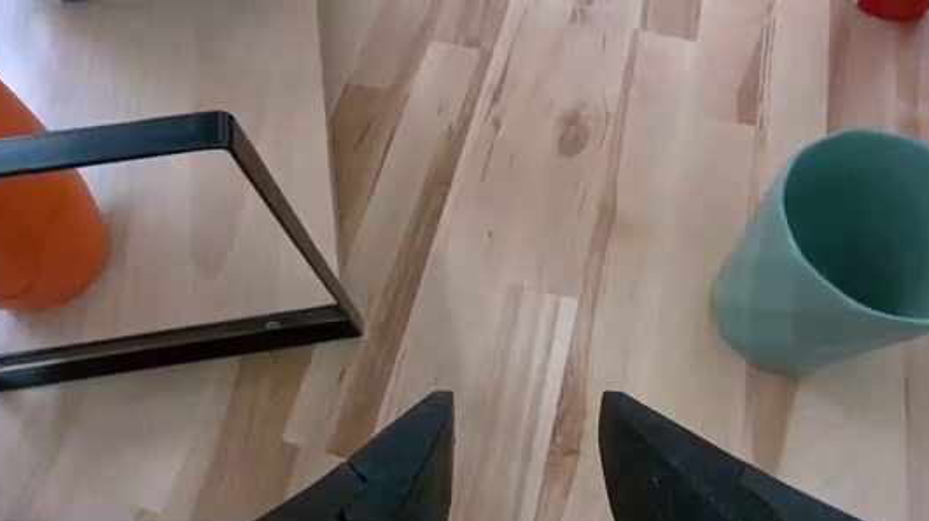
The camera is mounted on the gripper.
> How far must the jaws travel forward to reach the level of the green mug at 873,256? In millimeters, please.
175
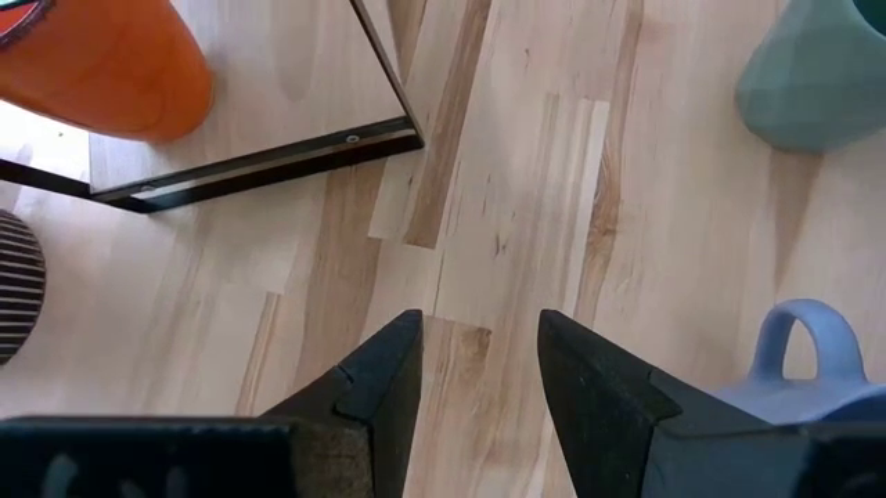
> How far must the jaws travel forward to reach the level of the green mug at 810,91? In millimeters, please.
127
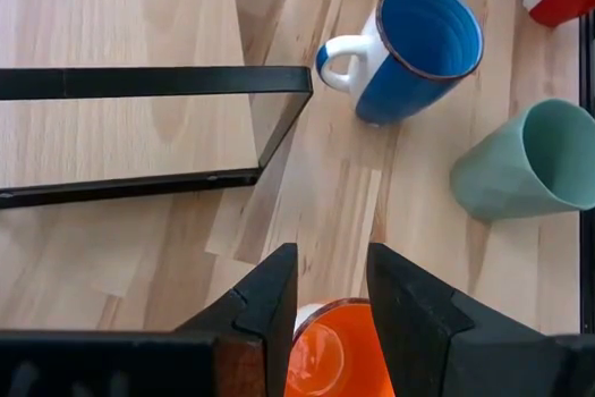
> How far must the jaws travel forward to reach the level of the white handle at 345,44? In millimeters, please.
199
